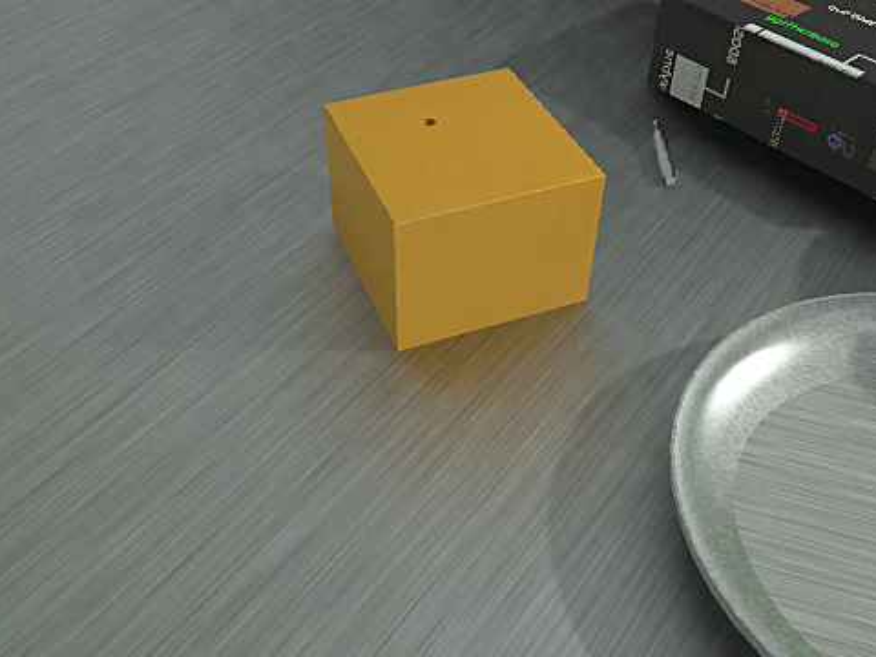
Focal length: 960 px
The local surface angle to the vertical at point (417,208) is 89 degrees.
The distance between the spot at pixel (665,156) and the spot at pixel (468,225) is 17.0 cm.
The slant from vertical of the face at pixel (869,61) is 90 degrees.
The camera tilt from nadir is 46 degrees.
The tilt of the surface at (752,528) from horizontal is 0 degrees.
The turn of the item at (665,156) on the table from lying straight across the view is 88 degrees.
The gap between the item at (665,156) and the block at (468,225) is 7.7 cm.
